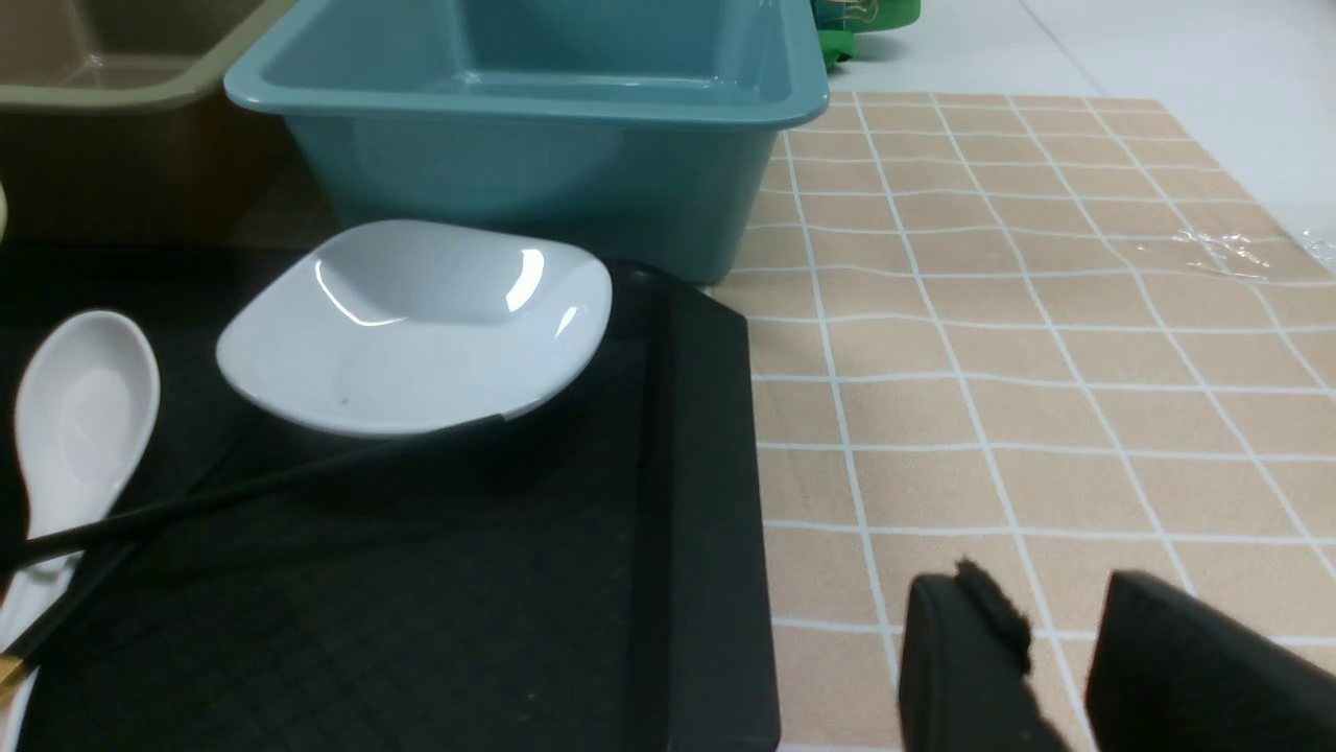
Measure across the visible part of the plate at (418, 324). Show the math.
Real span ≈ 13.3 cm
Opposite edges: (225, 329), (605, 329)
Apparent span = 605 - 225 = 380 px
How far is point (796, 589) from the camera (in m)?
0.295
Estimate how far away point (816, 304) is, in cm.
42.2
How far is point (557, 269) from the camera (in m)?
0.380
